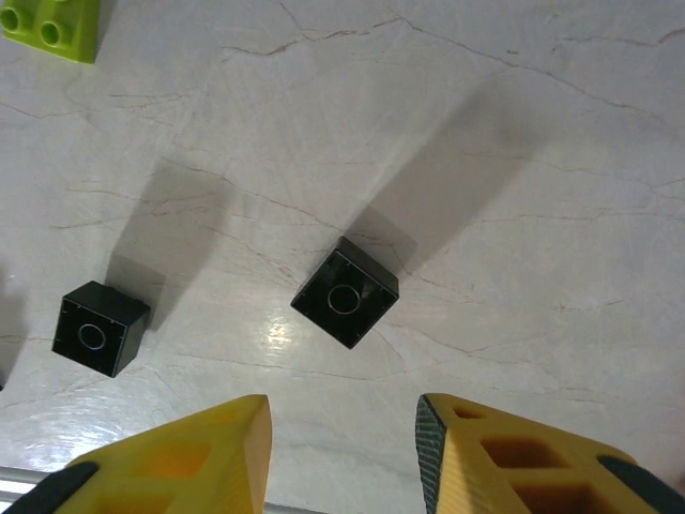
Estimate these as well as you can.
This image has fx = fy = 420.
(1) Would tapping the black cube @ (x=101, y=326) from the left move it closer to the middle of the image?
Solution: Yes
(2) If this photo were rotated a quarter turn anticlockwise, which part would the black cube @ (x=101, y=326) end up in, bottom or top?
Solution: Bottom
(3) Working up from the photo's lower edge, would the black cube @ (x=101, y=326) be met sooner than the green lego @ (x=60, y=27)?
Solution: Yes
